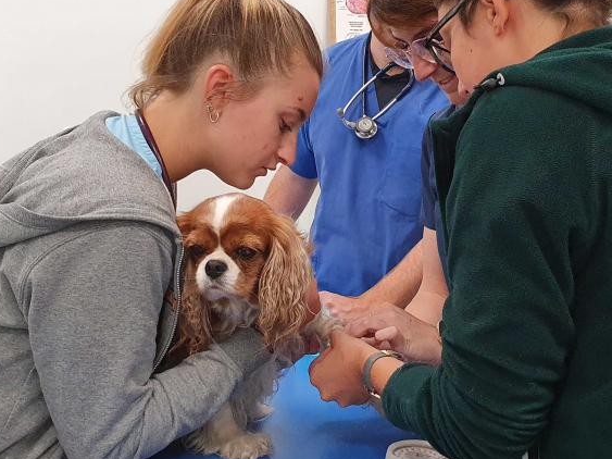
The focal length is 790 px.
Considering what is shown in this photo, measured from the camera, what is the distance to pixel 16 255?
1.12 metres

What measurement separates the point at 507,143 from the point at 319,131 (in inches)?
53.7

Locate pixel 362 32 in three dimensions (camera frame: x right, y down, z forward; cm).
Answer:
(22, -77, 307)

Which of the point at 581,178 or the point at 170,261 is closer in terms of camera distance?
the point at 581,178

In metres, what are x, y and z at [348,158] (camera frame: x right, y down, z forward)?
(0.11, -0.18, 2.04)

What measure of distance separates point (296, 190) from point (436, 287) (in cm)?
71

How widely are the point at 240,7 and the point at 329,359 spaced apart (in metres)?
0.62

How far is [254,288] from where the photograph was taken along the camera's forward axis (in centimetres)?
141

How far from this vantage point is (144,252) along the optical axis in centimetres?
112

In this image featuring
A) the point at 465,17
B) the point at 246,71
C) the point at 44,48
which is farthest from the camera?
the point at 44,48

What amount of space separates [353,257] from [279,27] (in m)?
0.83

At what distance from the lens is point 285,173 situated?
7.69 ft

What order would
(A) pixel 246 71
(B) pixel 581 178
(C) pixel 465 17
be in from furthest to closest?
(A) pixel 246 71 > (C) pixel 465 17 > (B) pixel 581 178

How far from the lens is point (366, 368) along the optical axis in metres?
1.21

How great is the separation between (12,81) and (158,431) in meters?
2.03

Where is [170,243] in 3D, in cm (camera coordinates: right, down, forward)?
(-20, 2, 117)

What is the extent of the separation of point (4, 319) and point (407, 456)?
62 centimetres

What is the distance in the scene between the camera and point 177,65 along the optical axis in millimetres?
1383

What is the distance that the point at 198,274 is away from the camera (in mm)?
1366

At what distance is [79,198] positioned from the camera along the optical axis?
1.11m

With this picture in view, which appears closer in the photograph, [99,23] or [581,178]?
[581,178]

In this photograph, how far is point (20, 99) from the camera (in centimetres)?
286

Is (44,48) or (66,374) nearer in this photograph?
(66,374)
